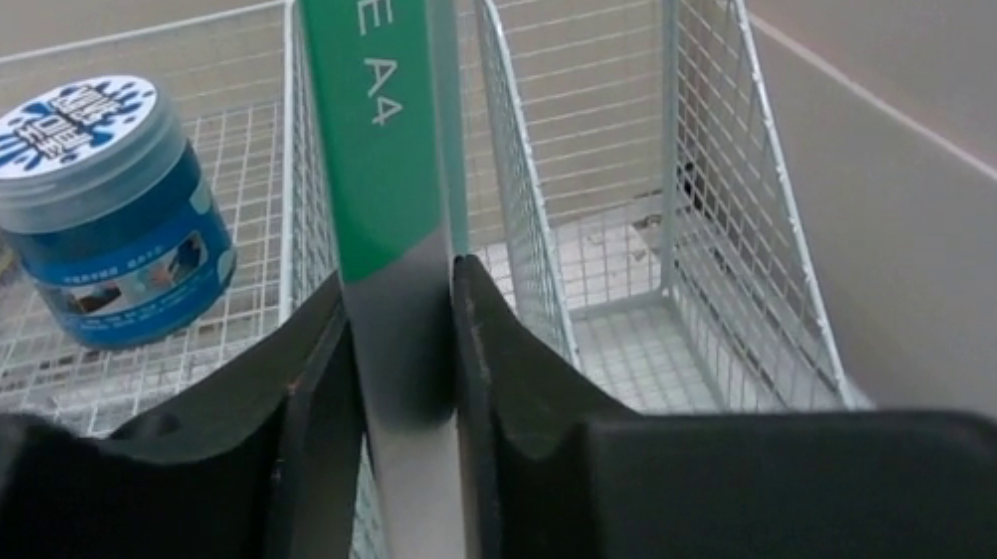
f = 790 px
the round blue-labelled tin real width: 5.9 centimeters
distance from camera to the round blue-labelled tin: 22.2 centimeters
the round blue-labelled tin actual length: 8.7 centimeters
